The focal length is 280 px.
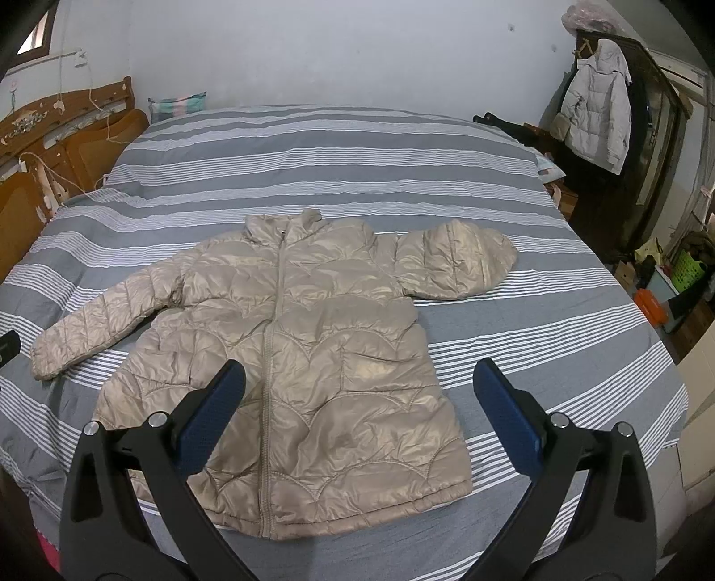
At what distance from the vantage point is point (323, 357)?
37.4 cm

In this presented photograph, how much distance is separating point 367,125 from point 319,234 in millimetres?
753

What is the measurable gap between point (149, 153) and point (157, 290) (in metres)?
0.894

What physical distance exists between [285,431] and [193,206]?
81.9cm

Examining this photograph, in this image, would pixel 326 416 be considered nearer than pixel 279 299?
Yes

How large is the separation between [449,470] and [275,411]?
226 mm

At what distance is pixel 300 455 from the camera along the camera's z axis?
276 millimetres

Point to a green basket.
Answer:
(688, 267)

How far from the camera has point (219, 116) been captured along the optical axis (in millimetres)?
1026

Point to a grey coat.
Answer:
(594, 107)

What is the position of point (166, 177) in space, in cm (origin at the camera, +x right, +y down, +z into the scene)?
(-78.8, -44.5, 83.6)

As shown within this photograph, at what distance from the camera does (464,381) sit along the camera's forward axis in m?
0.401

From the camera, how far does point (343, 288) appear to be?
0.491 metres

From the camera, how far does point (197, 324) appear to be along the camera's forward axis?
398mm

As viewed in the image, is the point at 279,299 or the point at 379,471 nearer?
the point at 379,471

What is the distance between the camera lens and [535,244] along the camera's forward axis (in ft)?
2.466

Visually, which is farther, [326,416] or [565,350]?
[565,350]

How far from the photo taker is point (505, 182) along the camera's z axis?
1.029 meters

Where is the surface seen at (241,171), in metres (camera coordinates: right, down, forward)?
(-0.461, -0.444, 0.915)
